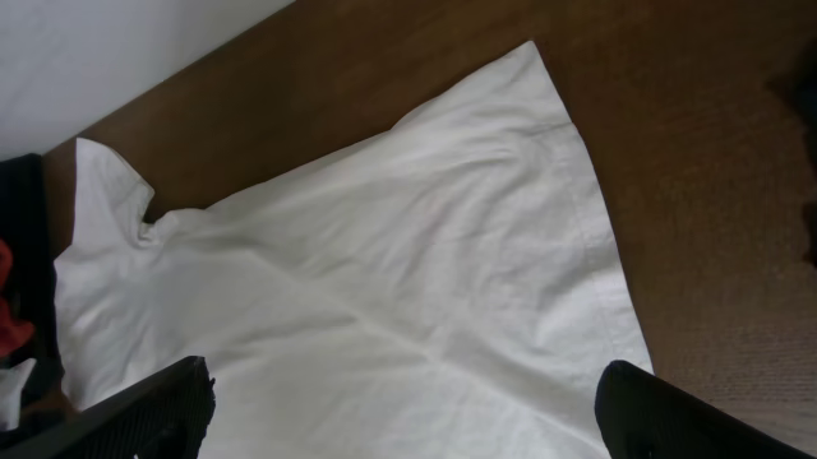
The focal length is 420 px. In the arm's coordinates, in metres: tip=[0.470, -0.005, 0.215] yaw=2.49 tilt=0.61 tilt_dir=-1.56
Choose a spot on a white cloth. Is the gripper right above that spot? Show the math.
White cloth: at (389, 291)
Where the gripper would land: (526, 288)
Error right in the picture ≈ -0.109 m
Error up in the picture ≈ -0.007 m
Picture right, in the arm's axes = (cos(yaw), sin(yaw)) = (cos(2.49), sin(2.49)) = (-0.795, 0.606)
Picture up, in the arm's axes = (-sin(yaw), cos(yaw)) = (-0.606, -0.795)
Move = error right × picture right + error up × picture up = -0.109 × (-0.795, 0.606) + (-0.007) × (-0.606, -0.795) = (0.091, -0.060) m
Target = tip + move = (0.470, -0.005) + (0.091, -0.060) = (0.561, -0.065) m
Length of the move = √(0.091² + (-0.060)²) = 0.109 m
Lined up (within 0.02 m)? 0.109 ≥ 0.02, so no
